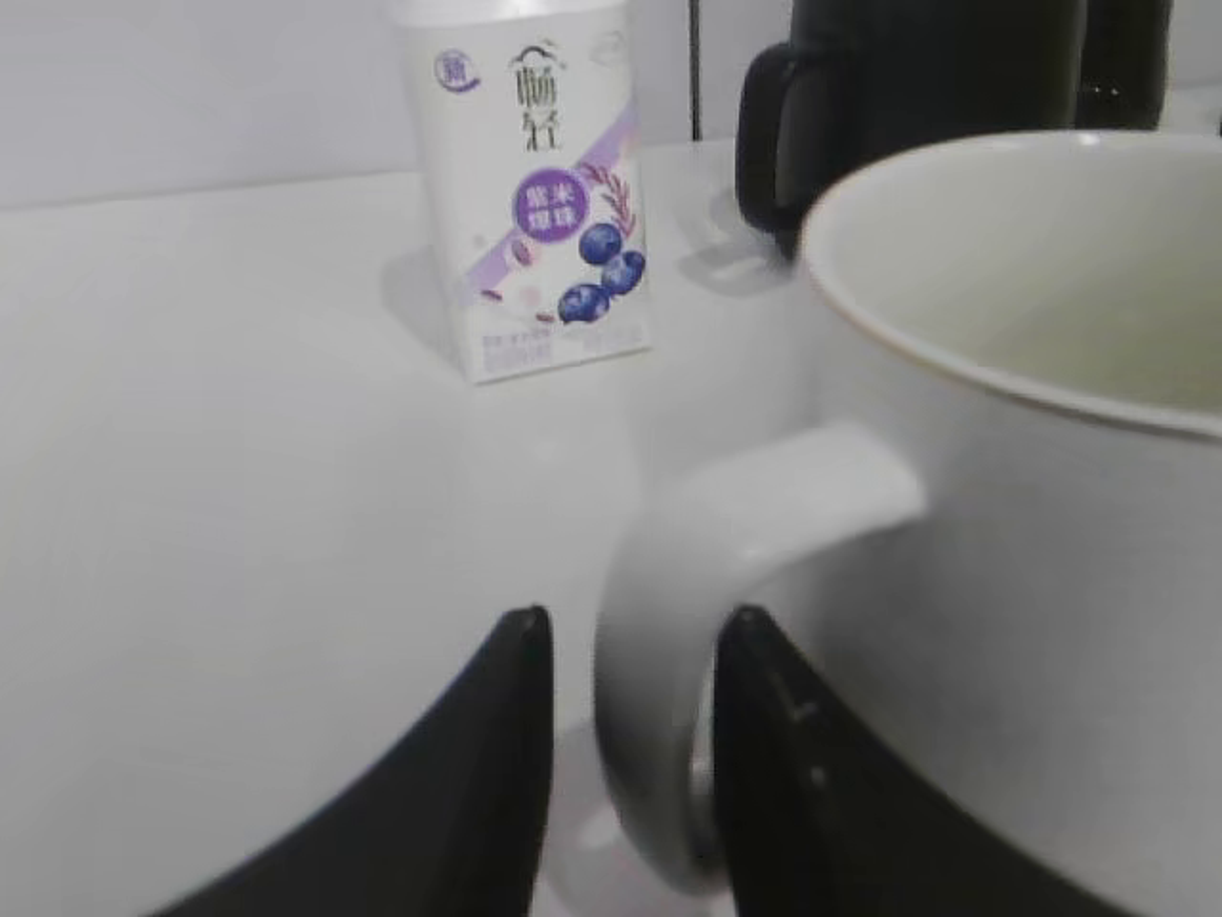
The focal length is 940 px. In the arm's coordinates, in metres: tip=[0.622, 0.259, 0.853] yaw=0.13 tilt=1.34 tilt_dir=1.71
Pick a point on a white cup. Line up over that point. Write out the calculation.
White cup: at (1032, 480)
Where the gripper would land: (636, 840)
Offset right in the image ≈ 0.038 m
Offset up in the image ≈ -0.013 m (as if seen from straight overhead; perspective puts the point's pixel above the landing spot)
Image right, in the arm's axes = (cos(yaw), sin(yaw)) = (cos(0.13), sin(0.13)) = (0.992, 0.130)
Image up, in the arm's axes = (-sin(yaw), cos(yaw)) = (-0.130, 0.992)
Move = offset right × image right + offset up × image up = 0.038 × (0.992, 0.130) + (-0.013) × (-0.130, 0.992) = (0.039, -0.008) m
Target = tip + move = (0.622, 0.259) + (0.039, -0.008) = (0.661, 0.251) m
Length of the move = √(0.039² + (-0.008)²) = 0.040 m
Lined up before moving (within 0.02 m)? 0.040 ≥ 0.02, so no
